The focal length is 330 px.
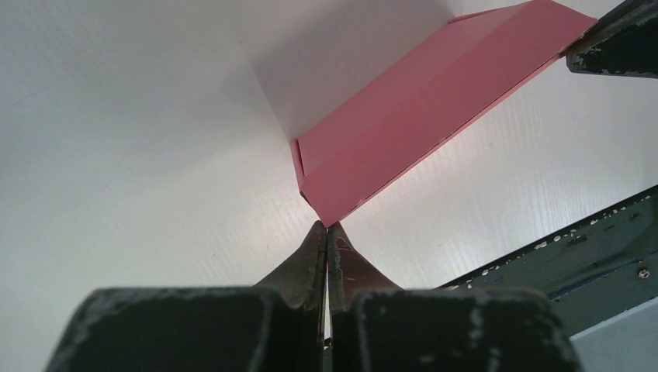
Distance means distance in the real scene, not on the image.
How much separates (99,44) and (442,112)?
18.5cm

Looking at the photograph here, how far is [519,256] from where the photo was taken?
0.917ft

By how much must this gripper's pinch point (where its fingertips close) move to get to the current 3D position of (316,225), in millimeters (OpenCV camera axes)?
(-4, -2, -16)

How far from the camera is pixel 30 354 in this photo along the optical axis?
0.808ft

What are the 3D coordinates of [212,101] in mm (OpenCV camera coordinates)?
(-71, -52, 201)

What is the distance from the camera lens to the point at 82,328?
1.24 inches

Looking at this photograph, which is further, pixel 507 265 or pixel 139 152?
pixel 507 265

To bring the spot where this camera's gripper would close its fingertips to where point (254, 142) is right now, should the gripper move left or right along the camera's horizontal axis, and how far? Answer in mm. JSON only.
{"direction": "left", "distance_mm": 47}

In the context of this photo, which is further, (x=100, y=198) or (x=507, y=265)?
(x=507, y=265)

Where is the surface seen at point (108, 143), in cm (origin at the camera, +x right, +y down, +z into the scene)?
(-13.5, -2.7, 20.0)

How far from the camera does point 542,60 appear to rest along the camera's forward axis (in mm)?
124

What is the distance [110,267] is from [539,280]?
34.4 cm

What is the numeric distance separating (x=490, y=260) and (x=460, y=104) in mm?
193

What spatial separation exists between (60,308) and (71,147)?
12.2 centimetres

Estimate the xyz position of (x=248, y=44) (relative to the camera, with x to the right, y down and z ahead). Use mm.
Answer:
(-47, -83, 192)

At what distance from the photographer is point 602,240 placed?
0.936ft

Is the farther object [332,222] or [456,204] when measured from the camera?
[456,204]

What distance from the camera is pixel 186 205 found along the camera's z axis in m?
0.22

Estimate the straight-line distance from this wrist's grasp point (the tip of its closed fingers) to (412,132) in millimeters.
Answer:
55

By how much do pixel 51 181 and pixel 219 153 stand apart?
10.4 centimetres

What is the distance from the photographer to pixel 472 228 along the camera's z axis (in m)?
0.26

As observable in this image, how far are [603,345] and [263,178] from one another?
380 mm

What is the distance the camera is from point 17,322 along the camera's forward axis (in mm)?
235

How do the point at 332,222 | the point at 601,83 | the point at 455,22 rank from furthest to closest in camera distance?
1. the point at 601,83
2. the point at 455,22
3. the point at 332,222

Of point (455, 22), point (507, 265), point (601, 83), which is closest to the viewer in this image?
point (455, 22)

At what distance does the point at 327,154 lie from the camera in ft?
0.49

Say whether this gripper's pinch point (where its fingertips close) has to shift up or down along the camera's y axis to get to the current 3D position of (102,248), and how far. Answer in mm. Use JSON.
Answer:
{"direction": "down", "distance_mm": 24}
